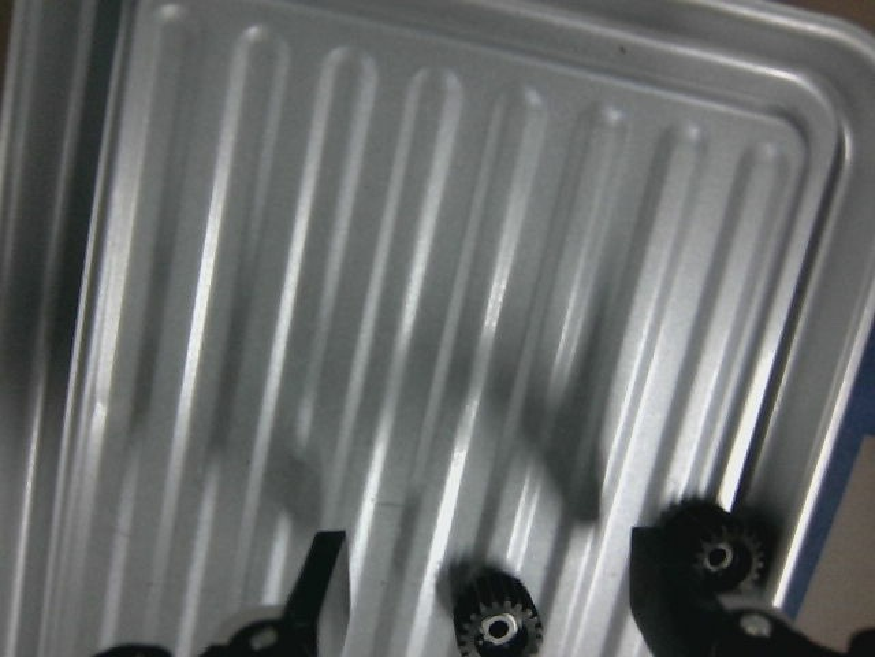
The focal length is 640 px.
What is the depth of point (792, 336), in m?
0.158
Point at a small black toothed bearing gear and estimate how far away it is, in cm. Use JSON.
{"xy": [496, 622], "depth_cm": 16.0}
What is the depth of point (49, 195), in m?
0.149
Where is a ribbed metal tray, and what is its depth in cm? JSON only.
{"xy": [460, 284], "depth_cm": 15.5}
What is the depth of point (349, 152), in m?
0.150
